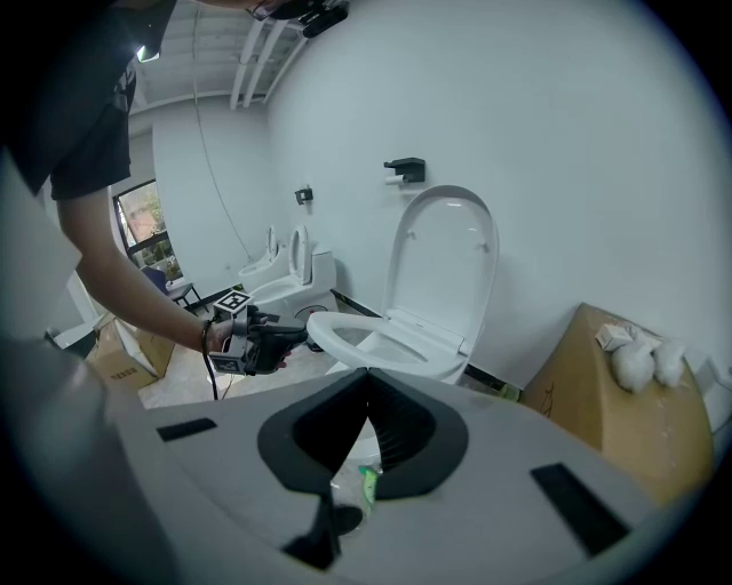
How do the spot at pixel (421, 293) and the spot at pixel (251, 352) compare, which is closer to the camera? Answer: spot at pixel (251, 352)
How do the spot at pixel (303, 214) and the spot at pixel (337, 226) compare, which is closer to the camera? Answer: spot at pixel (337, 226)
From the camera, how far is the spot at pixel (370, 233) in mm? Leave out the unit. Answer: 1135
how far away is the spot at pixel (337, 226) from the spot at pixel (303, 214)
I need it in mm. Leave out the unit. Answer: 690
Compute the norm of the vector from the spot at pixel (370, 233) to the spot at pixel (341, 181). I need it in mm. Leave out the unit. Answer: 468
